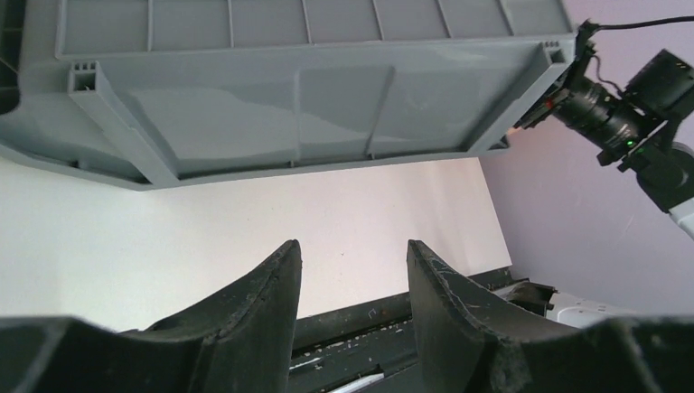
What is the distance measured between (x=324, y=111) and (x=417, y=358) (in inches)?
15.66

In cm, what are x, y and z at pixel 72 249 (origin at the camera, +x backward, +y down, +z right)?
(-32.7, 4.5, -22.9)

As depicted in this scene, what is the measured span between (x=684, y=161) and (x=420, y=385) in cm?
42.3

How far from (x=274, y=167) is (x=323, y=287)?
17.8cm

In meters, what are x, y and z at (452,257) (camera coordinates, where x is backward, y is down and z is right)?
(-0.714, 0.114, 0.196)

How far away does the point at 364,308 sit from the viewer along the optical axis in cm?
52.9

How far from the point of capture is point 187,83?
0.872 feet

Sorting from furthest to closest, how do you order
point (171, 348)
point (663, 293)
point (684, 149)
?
point (663, 293), point (684, 149), point (171, 348)

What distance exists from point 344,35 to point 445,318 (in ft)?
0.758

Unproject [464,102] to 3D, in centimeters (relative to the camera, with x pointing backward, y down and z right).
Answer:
(-34.1, -8.3, 10.4)

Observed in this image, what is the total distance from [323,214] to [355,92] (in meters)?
0.252

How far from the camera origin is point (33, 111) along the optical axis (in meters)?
0.246

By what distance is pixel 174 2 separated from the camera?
0.251m

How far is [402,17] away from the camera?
0.904 feet

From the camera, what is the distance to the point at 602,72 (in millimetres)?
782

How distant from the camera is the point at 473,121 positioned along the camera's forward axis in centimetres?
37.6

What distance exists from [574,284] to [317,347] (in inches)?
25.11

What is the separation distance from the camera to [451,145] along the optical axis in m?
0.417

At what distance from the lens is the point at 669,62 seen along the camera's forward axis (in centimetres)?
38.7

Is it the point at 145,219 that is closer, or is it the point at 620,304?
the point at 145,219

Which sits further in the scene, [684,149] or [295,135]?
[684,149]

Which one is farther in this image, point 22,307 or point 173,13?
point 22,307

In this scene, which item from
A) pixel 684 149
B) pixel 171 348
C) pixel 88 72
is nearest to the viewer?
pixel 171 348
